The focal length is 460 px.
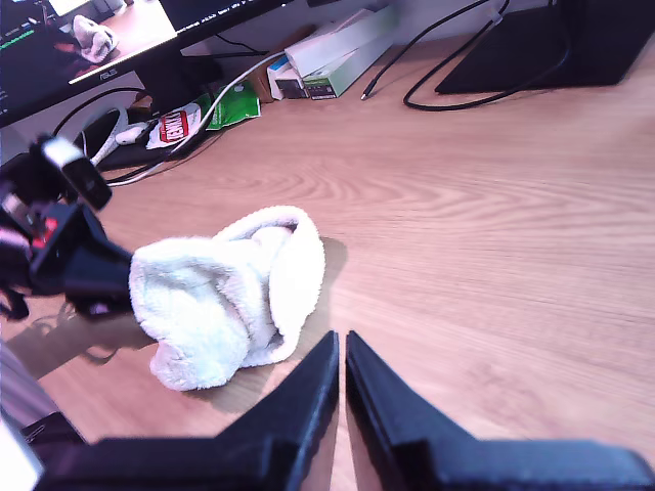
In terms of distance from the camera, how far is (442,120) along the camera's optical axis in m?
0.451

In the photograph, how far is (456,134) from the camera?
0.420m

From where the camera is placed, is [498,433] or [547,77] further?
[547,77]

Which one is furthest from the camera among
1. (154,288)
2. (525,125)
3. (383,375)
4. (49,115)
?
(49,115)

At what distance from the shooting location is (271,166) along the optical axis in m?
0.538

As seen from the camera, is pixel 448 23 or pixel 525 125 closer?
pixel 525 125

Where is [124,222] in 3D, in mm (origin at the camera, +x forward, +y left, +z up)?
(601, 272, 33)

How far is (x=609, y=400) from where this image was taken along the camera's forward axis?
0.200 m

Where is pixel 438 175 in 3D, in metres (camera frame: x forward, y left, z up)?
(0.383, -0.086, 0.060)

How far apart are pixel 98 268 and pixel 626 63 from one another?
1.429ft

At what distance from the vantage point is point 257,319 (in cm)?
27.8

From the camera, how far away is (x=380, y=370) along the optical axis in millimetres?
104

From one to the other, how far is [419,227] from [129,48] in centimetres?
56.3

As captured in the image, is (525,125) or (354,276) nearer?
(354,276)

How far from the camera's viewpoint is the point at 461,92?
0.475m

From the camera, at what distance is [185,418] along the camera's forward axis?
0.298 meters

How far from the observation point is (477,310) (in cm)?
26.5

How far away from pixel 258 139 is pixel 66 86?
33.1cm

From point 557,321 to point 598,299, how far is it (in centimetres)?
2.4

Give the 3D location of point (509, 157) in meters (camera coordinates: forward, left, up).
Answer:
(0.361, -0.136, 0.071)

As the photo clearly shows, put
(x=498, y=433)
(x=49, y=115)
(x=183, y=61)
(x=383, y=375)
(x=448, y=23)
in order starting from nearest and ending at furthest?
(x=383, y=375)
(x=498, y=433)
(x=448, y=23)
(x=183, y=61)
(x=49, y=115)

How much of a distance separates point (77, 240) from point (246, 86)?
48.3 centimetres

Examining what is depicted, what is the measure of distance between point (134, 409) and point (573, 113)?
39.8 centimetres
